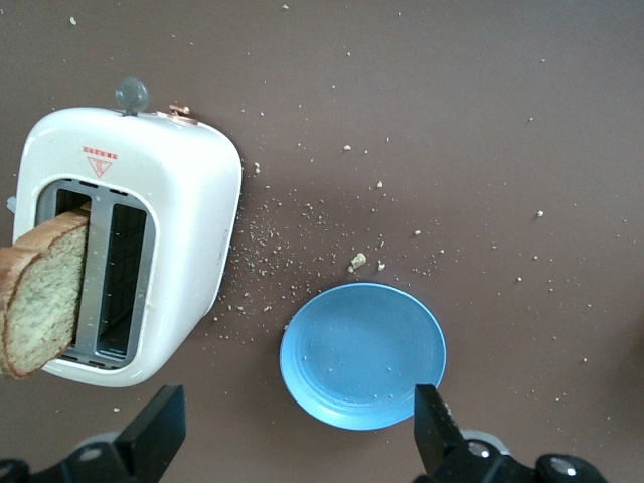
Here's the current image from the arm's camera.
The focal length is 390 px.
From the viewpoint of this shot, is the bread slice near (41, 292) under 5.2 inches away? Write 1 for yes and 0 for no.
0
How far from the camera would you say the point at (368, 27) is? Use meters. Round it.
Maybe 0.39 meters.
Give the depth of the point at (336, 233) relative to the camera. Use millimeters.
Roughly 446 millimeters from the viewpoint.
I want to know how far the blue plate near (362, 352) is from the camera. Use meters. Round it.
It's roughly 0.48 meters from the lens.
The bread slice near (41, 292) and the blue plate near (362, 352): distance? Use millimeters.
I get 339 millimeters.
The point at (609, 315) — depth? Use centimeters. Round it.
Depth: 47 centimeters.
